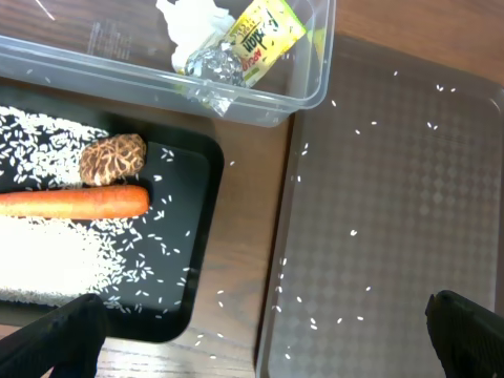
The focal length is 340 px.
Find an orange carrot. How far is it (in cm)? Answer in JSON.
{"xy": [120, 201], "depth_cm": 30.2}
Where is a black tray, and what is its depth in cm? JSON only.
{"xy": [192, 174], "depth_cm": 34.0}
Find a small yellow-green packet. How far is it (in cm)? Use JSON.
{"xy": [267, 30], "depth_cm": 33.3}
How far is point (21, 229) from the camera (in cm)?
30.3
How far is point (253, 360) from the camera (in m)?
0.338
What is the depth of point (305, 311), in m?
0.353
